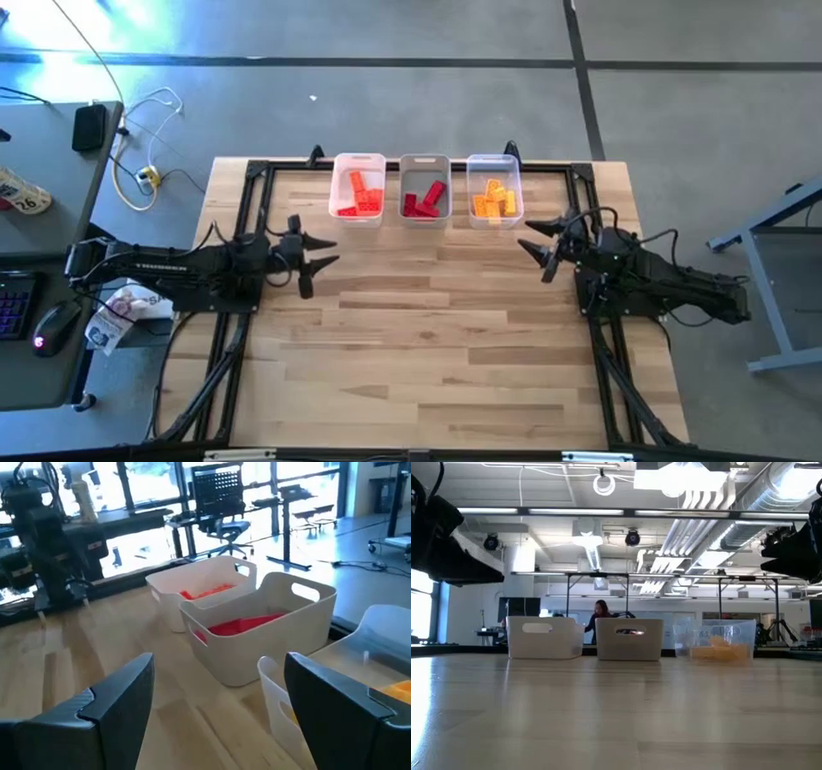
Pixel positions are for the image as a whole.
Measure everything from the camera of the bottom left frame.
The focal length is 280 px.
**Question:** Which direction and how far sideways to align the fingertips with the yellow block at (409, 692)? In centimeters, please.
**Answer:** Right 19.5cm.

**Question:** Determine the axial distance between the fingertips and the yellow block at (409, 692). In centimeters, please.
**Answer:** 13.0cm.

